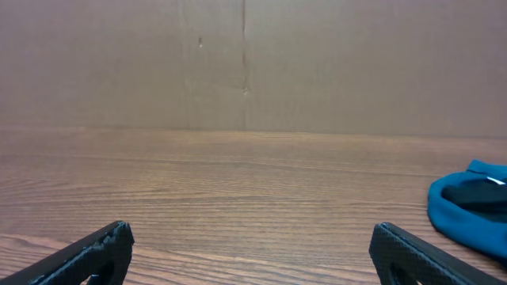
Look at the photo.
The approach-axis offset between the TCP and the royal blue garment @ (479, 233) is 15.7 centimeters.
The side offset from the fingertips to the royal blue garment @ (479, 233) works out to 26.6 centimeters right.
